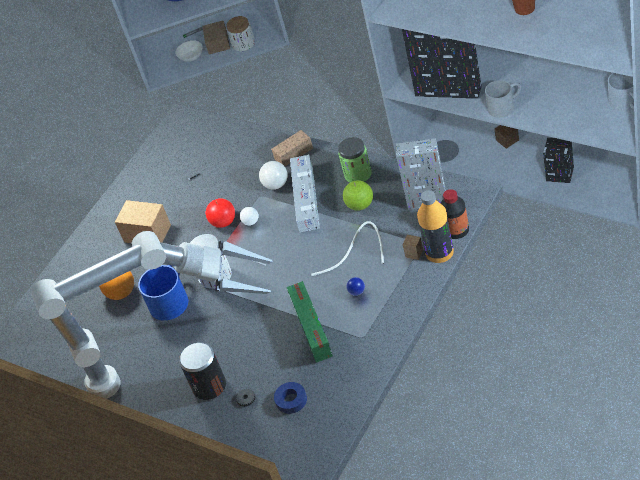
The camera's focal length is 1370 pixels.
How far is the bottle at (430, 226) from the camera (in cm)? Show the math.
Physical size ≈ 6.1 cm
Endpoints: (420, 229), (448, 223)
Size in the image = √((448 − 420)² + (229 − 223)²) = 29 px
Distance from the camera = focal length × physical size ÷ size in the image = 1370 × 6.1 ÷ 29 = 288.2 cm
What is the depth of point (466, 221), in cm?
298.9
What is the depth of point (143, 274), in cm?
301.2
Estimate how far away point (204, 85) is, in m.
4.877
